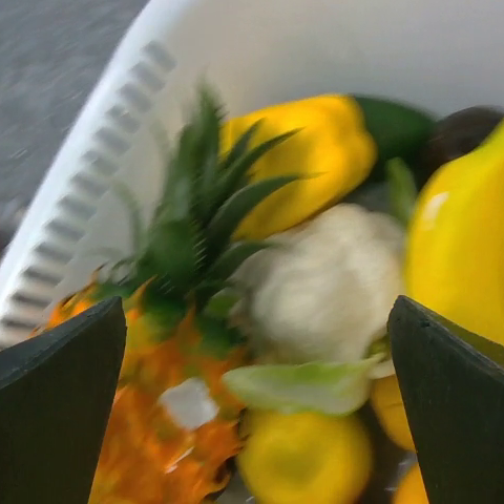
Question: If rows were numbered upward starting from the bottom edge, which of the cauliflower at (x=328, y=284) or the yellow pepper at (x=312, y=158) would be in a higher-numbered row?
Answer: the yellow pepper

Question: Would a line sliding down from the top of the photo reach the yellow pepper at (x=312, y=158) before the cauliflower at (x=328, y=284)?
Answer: yes

